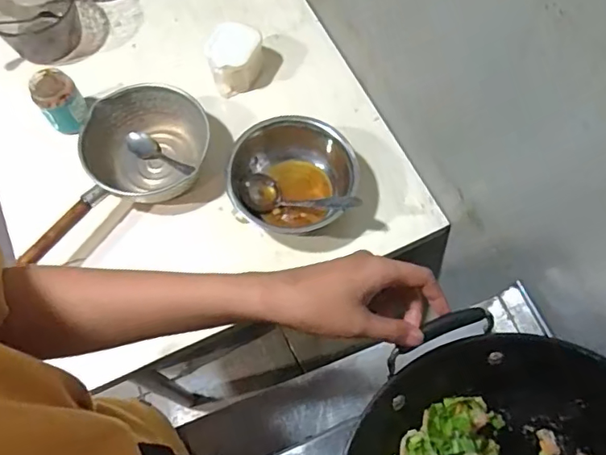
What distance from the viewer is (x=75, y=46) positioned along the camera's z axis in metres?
0.926

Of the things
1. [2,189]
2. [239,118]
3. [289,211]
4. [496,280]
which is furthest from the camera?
[2,189]

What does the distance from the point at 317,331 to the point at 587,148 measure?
32.2cm

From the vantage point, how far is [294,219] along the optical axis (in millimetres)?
788

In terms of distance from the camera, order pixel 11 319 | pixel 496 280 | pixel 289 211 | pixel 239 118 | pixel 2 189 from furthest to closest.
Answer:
pixel 2 189
pixel 239 118
pixel 289 211
pixel 496 280
pixel 11 319

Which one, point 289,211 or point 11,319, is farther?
point 289,211

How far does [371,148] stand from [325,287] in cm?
49.9

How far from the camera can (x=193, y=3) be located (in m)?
0.975

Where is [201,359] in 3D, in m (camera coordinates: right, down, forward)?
(-0.278, 0.360, 1.431)

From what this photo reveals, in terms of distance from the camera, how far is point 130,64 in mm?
928

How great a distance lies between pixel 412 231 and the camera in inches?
30.97

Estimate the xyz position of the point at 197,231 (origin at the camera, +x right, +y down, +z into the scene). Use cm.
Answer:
(-16.1, 0.7, 80.3)

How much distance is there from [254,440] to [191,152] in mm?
451

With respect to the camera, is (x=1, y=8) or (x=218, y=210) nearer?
(x=218, y=210)

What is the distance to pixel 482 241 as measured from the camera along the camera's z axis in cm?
70.5

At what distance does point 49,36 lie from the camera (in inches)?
34.54

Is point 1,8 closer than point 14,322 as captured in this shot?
No

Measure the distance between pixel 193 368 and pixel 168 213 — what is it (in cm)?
74.9

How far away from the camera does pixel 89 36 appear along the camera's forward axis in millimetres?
936

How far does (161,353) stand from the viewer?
2.320 ft

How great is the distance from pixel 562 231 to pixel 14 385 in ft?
1.748

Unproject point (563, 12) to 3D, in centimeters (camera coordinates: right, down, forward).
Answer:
(21.3, -17.5, 42.7)

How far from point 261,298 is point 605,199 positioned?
0.353 m
